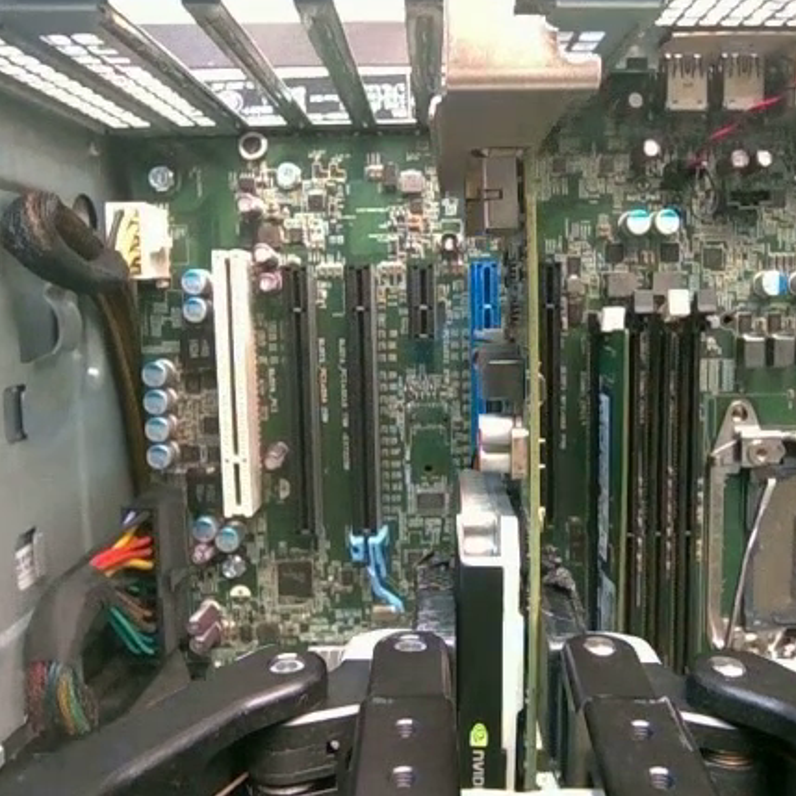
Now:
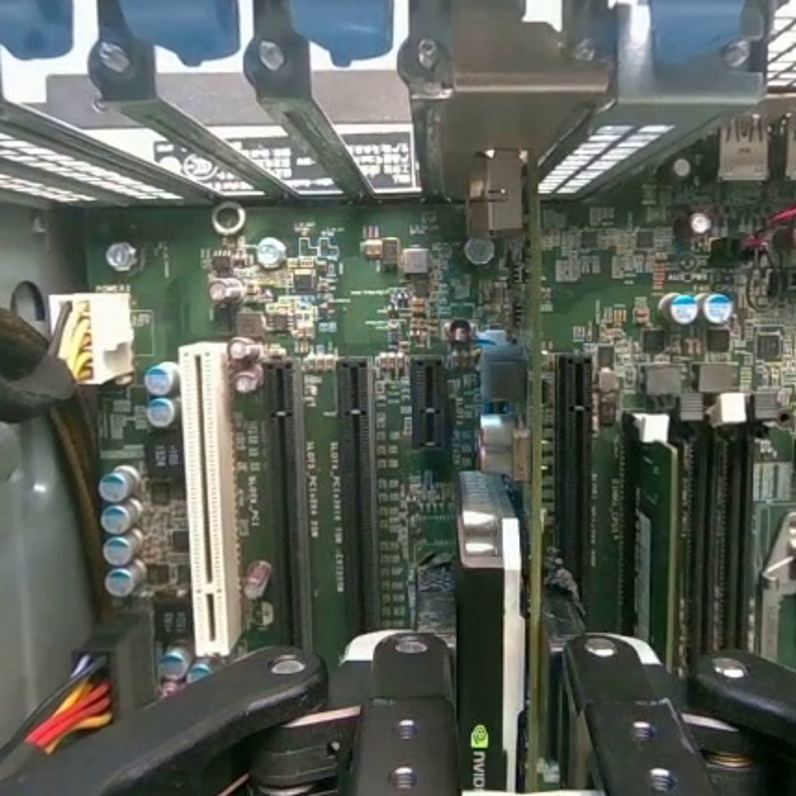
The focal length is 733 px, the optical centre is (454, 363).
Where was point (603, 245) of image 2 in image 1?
[571, 170]
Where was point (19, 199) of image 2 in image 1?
[83, 121]
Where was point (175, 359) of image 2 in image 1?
[207, 264]
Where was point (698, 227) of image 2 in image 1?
[650, 151]
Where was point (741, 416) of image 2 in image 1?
[686, 310]
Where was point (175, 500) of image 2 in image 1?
[205, 389]
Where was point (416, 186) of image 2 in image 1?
[412, 118]
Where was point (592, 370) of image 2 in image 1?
[562, 275]
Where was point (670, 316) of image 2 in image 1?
[627, 228]
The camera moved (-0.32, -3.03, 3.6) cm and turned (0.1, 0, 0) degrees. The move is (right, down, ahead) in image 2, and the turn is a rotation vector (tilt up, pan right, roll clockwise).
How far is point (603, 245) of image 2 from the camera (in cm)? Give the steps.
Same point in image 1: (571, 170)
Lens distortion: small
With the camera's turn undone = (571, 170) rotated by (-0.1, 0, 0) degrees = (571, 171)
Shift in y = 171 - 245 = -74 px
Pixels from centre = 171 - 363 = -192 px
Depth = (focal length · move down - pixels from centre · move ahead) / shift = (733 · (-3.03) - (-192) · 3.6) / (-74) = (-2220.99 - (-691.2)) / (-74) = -1529.79 / (-74) = 20.7 cm
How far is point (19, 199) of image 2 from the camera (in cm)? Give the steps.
Same point in image 1: (83, 121)
Lens distortion: small
With the camera's turn undone = (83, 121) rotated by (-0.1, 0, 0) degrees = (83, 122)
Shift in y = 122 - 199 = -77 px
Pixels from centre = 122 - 363 = -241 px
Depth = (focal length · move down - pixels from centre · move ahead) / shift = (733 · (-3.03) - (-241) · 3.6) / (-77) = (-2220.99 - (-867.6)) / (-77) = -1353.39 / (-77) = 17.6 cm
